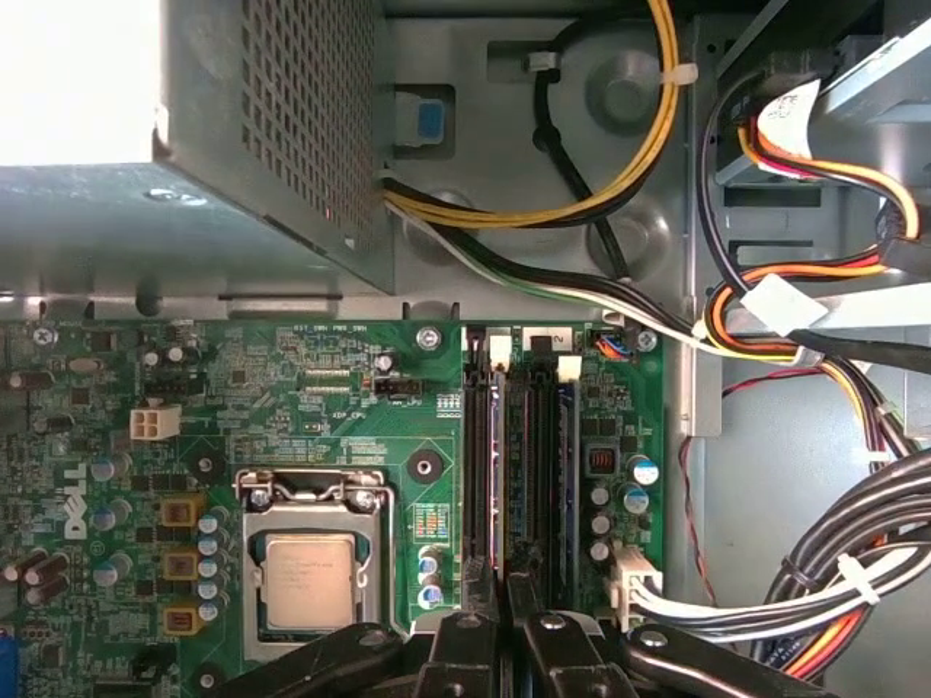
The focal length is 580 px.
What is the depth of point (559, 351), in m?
0.189
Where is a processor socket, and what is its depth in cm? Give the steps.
Pixel: (310, 575)
Endpoints: (264, 583), (355, 583)
Size in the image = 355 - 264 = 91 px
Real size ≈ 3.1 cm
Depth = focal length × real size / size in the image = 580 × 3.1 / 91 = 19.8 cm
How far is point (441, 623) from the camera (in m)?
0.113
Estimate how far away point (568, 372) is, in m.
0.175
